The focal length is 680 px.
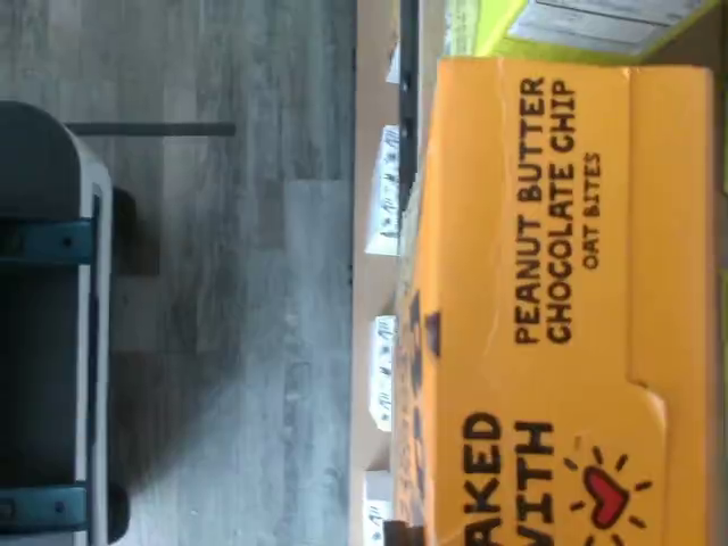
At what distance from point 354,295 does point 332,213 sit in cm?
14.7

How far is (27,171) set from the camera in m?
0.64

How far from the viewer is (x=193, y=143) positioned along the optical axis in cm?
99.3

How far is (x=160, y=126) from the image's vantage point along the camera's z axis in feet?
3.25

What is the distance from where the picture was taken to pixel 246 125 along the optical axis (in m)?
1.00

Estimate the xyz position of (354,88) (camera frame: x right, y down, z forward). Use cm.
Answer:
(-2.9, -29.3, 102.0)

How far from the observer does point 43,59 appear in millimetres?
990

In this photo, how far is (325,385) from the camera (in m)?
0.98

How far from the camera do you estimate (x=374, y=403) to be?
747 millimetres

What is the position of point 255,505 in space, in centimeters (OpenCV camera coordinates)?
(-16.4, 30.4, 95.2)

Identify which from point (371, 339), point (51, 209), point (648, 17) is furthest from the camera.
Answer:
point (371, 339)

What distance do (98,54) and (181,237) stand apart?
29.2 cm

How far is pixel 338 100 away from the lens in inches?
40.03

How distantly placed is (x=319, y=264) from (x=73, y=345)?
41.4 centimetres

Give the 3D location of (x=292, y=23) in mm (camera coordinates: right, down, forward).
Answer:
(-120, -388, 1022)

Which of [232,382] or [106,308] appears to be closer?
[106,308]

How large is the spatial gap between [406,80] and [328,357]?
71.5cm

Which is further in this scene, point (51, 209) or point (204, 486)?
point (204, 486)

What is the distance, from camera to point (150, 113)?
993 mm

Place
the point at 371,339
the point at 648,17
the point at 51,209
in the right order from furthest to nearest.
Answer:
the point at 371,339
the point at 51,209
the point at 648,17

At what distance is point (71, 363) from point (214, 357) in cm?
33.7

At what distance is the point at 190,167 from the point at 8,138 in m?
0.36

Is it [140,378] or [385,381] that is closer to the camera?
[385,381]
